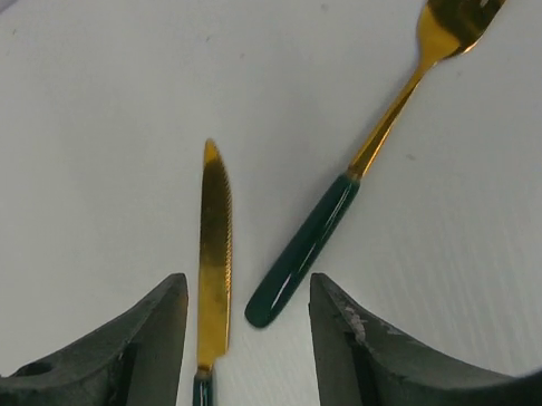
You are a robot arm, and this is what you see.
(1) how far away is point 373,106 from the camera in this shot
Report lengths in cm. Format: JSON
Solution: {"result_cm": 17.9}
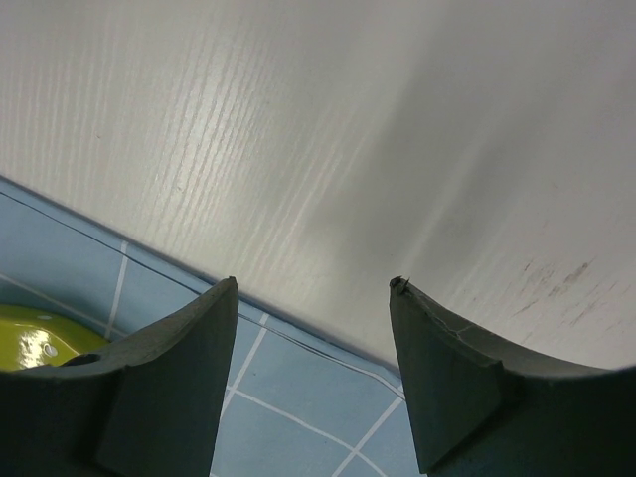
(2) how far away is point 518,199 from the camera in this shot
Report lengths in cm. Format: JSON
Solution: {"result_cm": 16.4}
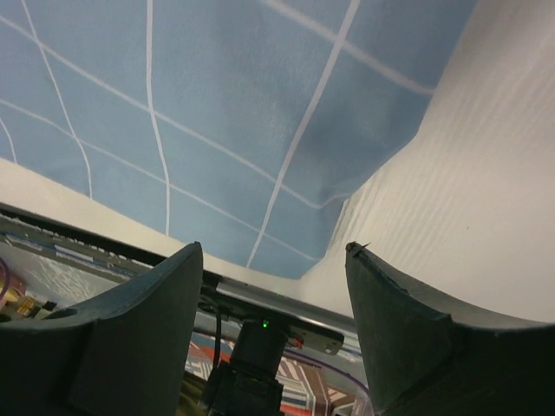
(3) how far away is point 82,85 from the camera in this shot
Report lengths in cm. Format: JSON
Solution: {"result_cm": 21.7}
